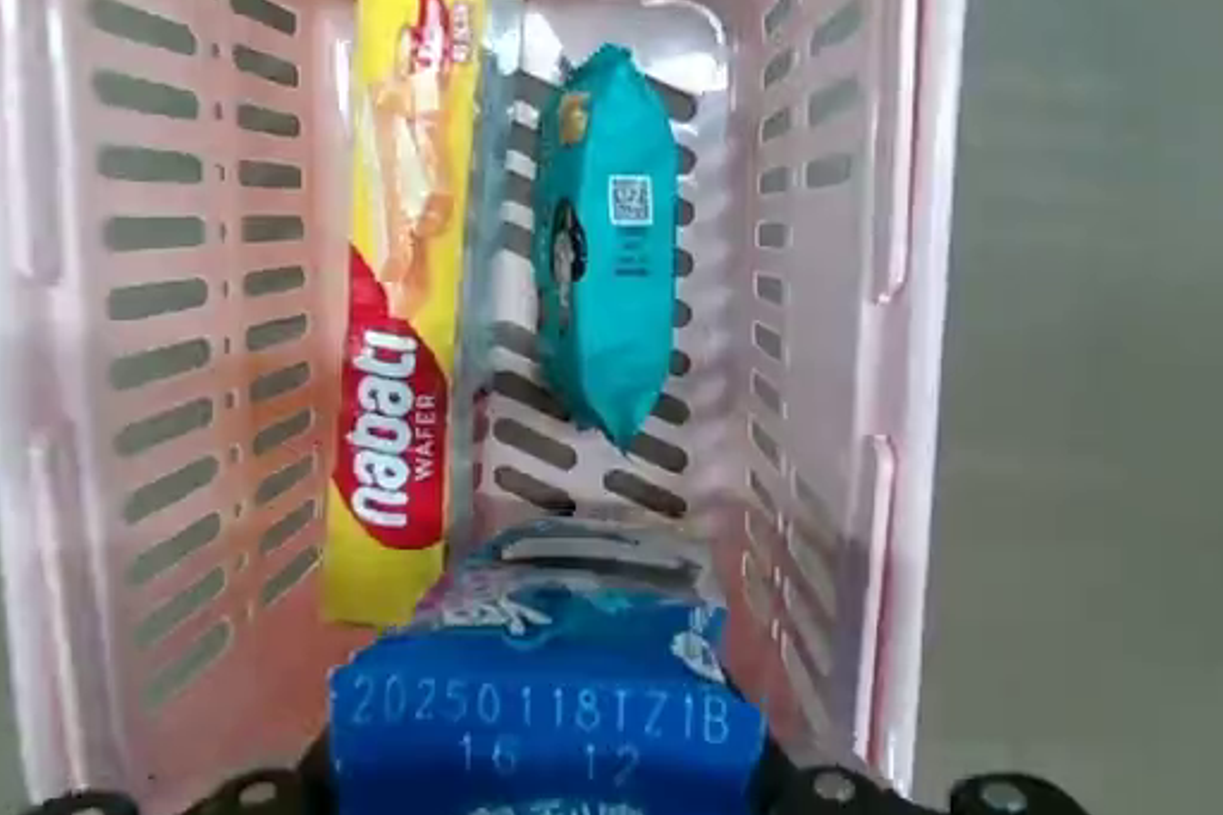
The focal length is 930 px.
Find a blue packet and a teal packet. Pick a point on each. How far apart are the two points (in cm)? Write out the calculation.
Blue packet: pixel (545, 746), depth ≈ 11.6 cm
Teal packet: pixel (603, 197), depth ≈ 28.3 cm
Offset in the image plane ≈ 9.9 cm
Depth offset = 28.3 − 11.6 = 16.7 cm
Total distance = √(offset in the image plane² + depth offset²) = √(9.9² + 16.7²) = 19.4 cm
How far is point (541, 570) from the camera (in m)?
0.16
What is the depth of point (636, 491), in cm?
35.0
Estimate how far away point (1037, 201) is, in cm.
32.7
